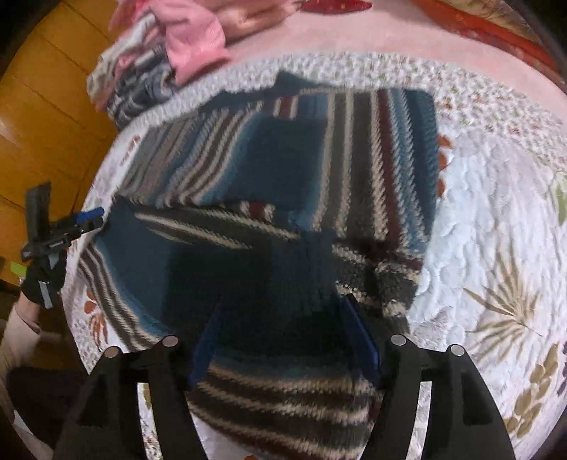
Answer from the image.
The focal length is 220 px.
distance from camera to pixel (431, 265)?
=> around 13.4 centimetres
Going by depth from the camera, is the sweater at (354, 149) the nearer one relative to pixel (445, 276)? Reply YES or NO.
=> NO
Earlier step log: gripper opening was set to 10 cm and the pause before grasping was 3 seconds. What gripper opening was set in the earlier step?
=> The gripper opening was set to 10 cm.
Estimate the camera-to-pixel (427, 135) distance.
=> around 13.6 centimetres
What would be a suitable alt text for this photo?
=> A dark blue striped garment lies partly folded on a floral bedspread, with black gripper fingers in the foreground.
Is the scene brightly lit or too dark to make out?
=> Brightly lit
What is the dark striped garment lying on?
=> A floral-patterned bedspread
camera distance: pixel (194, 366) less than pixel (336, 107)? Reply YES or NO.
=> YES
